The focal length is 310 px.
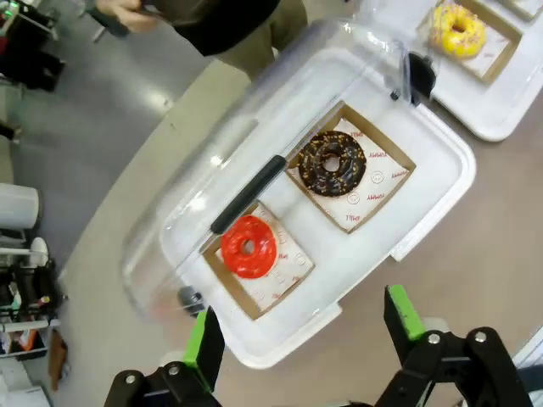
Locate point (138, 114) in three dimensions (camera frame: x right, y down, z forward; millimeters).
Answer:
(-862, -614, 1821)

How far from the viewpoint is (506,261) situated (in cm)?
33.2

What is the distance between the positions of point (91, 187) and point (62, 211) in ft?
1.423

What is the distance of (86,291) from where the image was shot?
1.792 meters

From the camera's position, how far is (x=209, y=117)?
62.93 inches

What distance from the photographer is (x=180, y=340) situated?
0.490m

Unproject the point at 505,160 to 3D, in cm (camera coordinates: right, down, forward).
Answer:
(33.3, -6.7, 34.3)

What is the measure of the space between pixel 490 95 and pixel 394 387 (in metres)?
0.455

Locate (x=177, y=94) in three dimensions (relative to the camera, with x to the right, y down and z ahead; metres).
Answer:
(-0.558, -0.681, 1.706)

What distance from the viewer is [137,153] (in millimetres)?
1778

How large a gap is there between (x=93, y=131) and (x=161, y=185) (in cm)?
90.8

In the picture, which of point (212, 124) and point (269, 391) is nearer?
point (269, 391)

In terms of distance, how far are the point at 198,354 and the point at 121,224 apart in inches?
74.36

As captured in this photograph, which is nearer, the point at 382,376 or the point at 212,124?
the point at 382,376

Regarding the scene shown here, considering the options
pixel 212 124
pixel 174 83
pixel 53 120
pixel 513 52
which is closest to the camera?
pixel 513 52

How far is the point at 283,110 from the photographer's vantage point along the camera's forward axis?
428 mm

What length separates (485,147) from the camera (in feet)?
1.165

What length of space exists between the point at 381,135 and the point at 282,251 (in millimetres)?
213

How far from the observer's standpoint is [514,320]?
1.037 ft

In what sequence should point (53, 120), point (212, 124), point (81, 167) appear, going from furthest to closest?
point (53, 120) → point (81, 167) → point (212, 124)

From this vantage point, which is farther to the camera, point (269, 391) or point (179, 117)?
point (179, 117)

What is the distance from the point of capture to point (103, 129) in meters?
1.954

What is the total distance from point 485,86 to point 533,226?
0.214 meters
